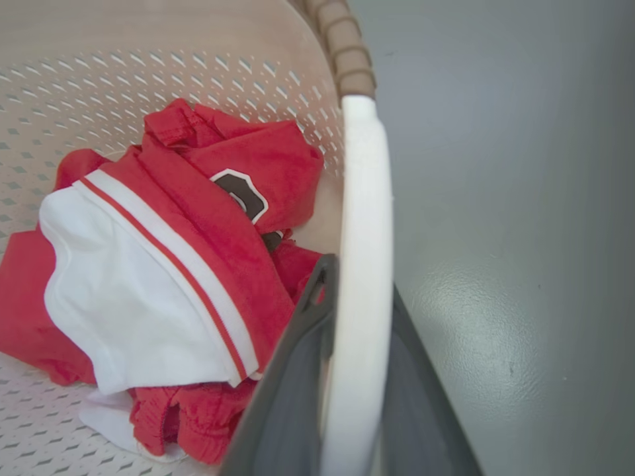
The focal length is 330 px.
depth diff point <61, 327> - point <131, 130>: -0.05 meters
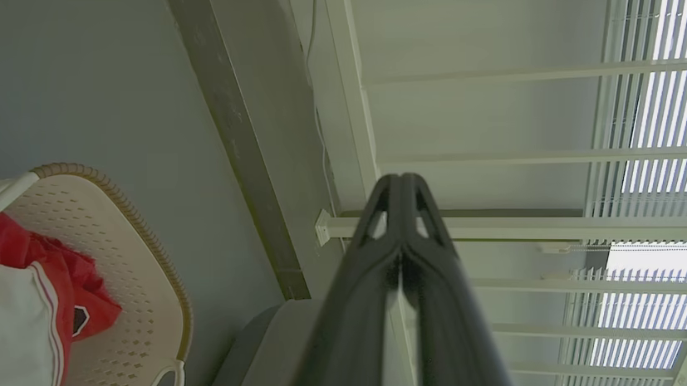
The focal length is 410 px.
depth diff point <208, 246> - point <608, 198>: -0.13 meters
